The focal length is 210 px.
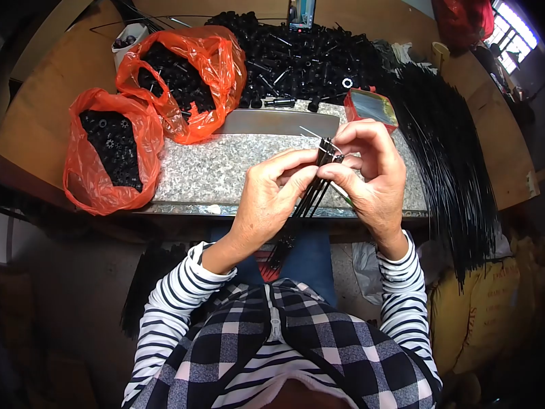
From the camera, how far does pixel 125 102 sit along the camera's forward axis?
0.928 ft

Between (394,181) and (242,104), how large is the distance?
0.359 meters

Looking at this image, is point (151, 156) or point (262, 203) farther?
point (151, 156)

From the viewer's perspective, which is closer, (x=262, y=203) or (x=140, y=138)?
(x=262, y=203)

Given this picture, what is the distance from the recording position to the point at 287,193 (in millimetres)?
205

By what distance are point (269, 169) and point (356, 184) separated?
8.2 cm

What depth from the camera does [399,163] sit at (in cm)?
15.3

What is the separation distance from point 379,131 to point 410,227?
2.945 ft

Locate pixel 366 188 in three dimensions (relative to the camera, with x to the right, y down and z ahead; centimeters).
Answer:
(8.5, -1.5, 17.6)

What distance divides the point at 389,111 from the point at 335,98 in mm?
150

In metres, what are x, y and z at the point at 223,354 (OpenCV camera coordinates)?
(-0.049, 0.158, 0.174)

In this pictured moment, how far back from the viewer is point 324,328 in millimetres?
215

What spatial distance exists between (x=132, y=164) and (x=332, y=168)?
37.8cm

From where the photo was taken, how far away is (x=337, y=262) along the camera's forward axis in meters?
1.110

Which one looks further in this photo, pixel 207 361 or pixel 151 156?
pixel 151 156

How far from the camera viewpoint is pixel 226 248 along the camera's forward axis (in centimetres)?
21.1

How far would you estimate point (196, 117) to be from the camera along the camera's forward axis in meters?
0.405

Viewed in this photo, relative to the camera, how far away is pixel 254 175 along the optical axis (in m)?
0.195

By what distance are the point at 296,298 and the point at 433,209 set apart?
1.319ft

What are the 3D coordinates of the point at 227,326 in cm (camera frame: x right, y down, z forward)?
(-5.2, 14.8, 21.8)

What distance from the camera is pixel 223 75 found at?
327 mm
